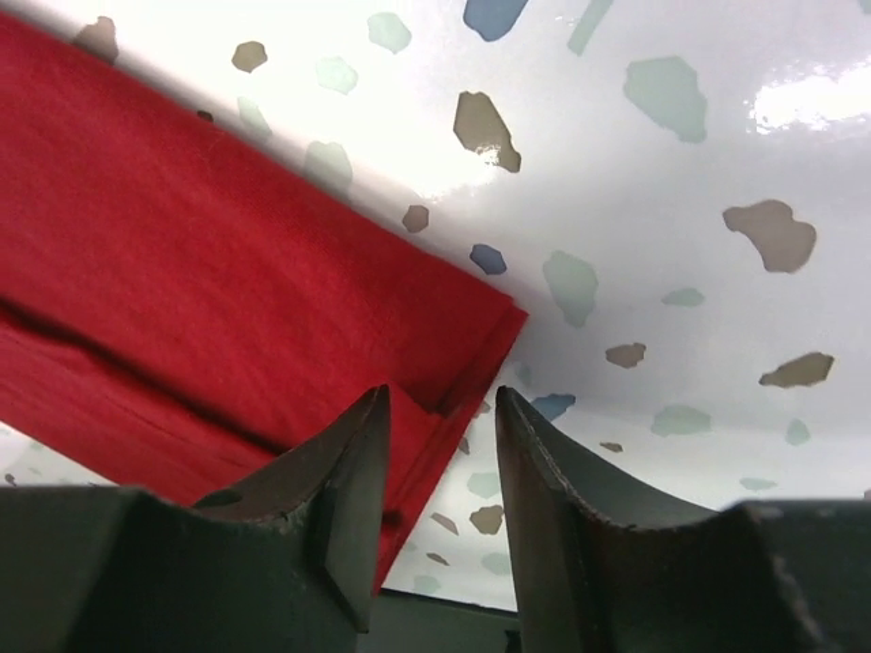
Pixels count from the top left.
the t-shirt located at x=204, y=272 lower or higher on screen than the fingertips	higher
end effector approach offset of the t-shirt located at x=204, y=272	35 millimeters
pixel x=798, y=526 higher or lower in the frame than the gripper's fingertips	lower
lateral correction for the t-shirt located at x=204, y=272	left
